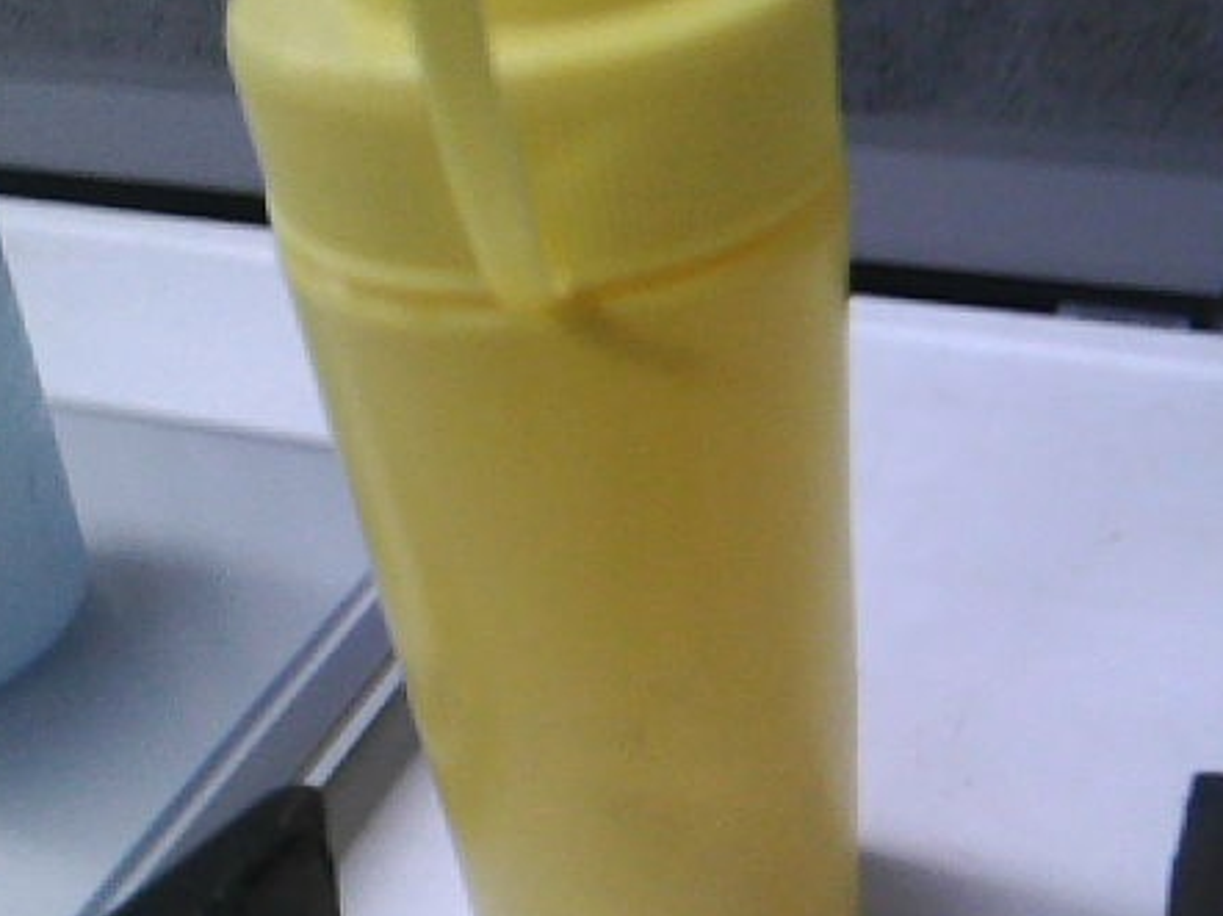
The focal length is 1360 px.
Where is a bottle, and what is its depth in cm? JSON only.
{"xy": [554, 170], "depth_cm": 12.0}
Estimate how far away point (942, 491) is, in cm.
34.5
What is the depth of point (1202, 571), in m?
0.312
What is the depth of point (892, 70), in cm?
37.7
